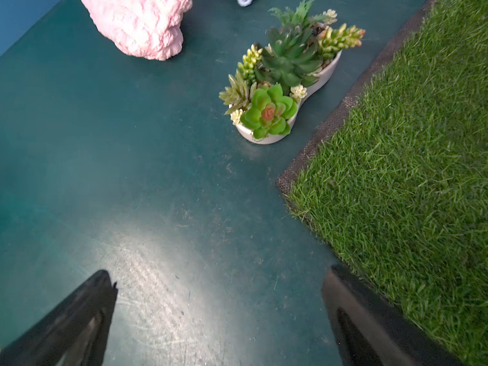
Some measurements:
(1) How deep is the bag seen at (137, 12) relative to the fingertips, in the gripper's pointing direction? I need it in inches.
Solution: 11.4 inches
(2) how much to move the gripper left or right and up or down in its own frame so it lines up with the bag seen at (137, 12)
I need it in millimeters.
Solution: 110 millimeters to the left; 124 millimeters up
